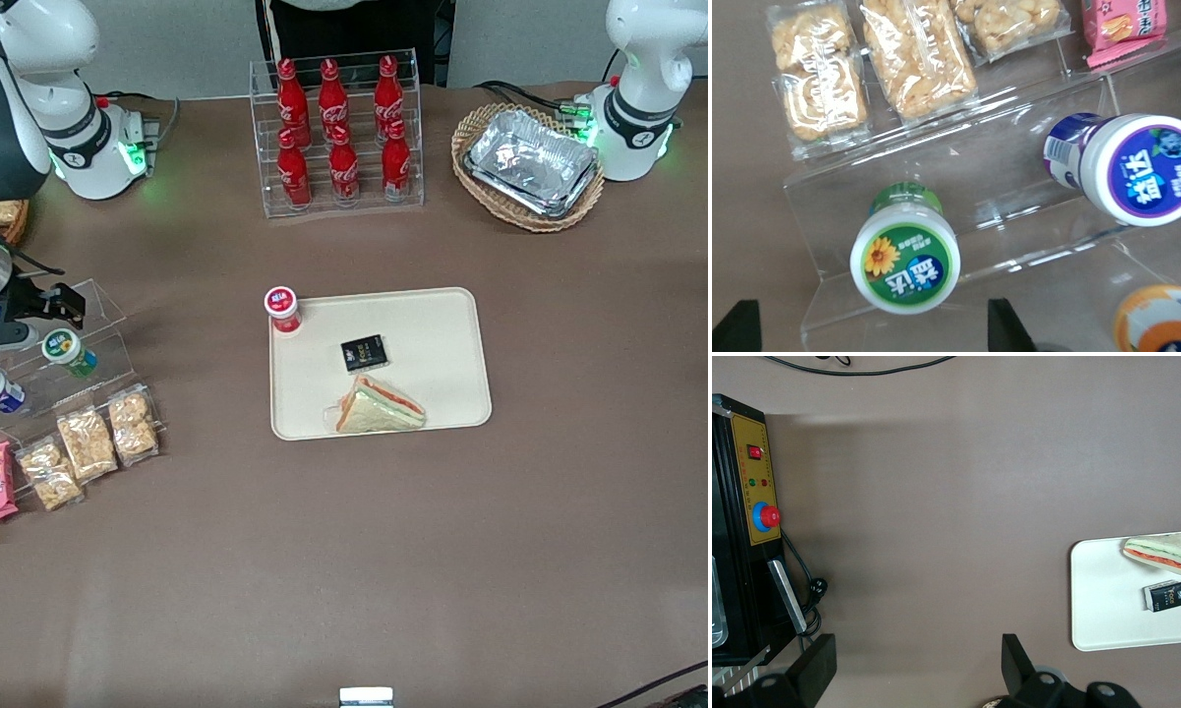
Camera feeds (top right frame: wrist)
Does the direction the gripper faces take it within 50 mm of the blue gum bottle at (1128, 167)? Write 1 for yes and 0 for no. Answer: 0
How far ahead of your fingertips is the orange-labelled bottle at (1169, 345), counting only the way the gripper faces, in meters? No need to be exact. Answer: 0.02 m
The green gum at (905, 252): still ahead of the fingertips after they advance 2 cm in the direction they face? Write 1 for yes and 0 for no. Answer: 1
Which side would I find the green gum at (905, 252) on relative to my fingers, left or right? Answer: right
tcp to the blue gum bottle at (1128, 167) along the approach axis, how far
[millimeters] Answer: 36 mm
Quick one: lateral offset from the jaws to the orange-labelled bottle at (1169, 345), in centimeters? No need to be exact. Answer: right 13 cm
